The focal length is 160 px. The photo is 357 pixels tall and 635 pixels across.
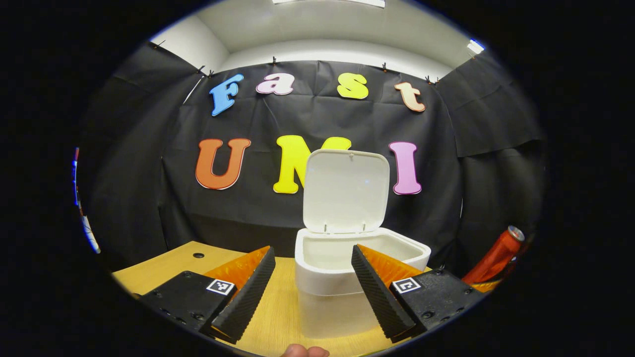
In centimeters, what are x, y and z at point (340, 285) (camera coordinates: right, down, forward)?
(2.7, 12.5, 13.4)

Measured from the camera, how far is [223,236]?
1.921 feet

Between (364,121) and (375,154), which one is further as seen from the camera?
(364,121)

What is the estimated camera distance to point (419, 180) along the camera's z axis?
2.199 feet

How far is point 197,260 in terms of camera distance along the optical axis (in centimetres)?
41.5

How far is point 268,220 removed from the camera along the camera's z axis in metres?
0.605

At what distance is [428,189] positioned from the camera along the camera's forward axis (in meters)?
0.652

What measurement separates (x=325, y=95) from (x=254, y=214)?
0.739 meters

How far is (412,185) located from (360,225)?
500 millimetres

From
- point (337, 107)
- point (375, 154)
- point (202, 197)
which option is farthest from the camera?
point (337, 107)

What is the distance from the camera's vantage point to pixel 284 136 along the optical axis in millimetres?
670

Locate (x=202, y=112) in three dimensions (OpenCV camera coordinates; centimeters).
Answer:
(-63.0, -44.5, 63.1)

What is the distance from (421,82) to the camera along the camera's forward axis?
2.147 ft

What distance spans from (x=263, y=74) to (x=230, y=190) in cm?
76.2

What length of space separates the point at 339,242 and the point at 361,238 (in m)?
0.050

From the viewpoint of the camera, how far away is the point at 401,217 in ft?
2.228

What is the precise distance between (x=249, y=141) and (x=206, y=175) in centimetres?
27.2

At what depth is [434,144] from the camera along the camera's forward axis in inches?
25.33

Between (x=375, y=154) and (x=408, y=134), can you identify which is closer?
(x=375, y=154)

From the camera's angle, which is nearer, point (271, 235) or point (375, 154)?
point (375, 154)

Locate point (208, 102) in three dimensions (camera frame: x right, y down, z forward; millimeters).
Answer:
(-618, -523, 646)

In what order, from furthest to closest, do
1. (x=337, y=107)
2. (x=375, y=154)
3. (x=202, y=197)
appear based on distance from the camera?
(x=337, y=107), (x=202, y=197), (x=375, y=154)

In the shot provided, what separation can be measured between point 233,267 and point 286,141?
2.098 feet
